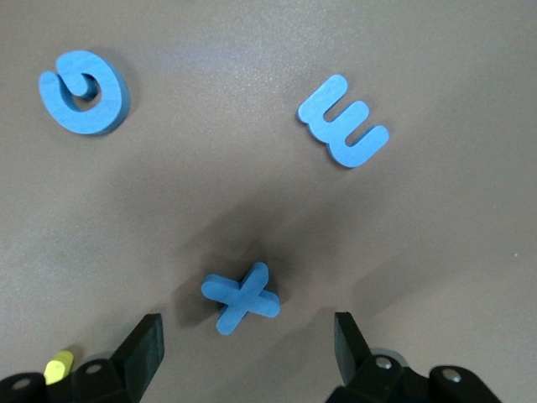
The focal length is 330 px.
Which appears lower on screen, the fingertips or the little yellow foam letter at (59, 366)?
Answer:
the little yellow foam letter at (59, 366)
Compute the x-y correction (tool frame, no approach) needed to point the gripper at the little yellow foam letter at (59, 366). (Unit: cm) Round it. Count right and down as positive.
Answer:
(-9, +2)
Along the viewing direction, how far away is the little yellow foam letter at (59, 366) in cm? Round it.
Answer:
15
